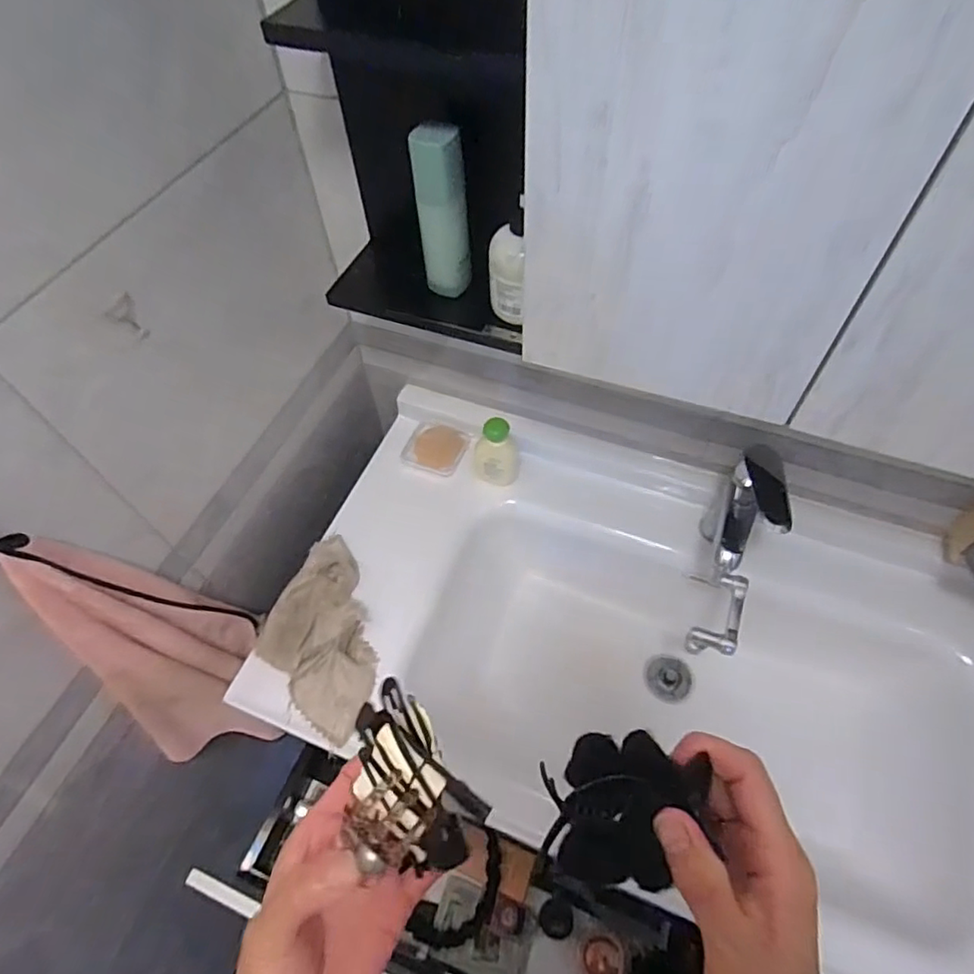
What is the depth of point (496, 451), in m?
0.806
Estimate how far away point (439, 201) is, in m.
0.570
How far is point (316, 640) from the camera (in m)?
0.713
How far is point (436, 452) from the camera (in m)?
0.885
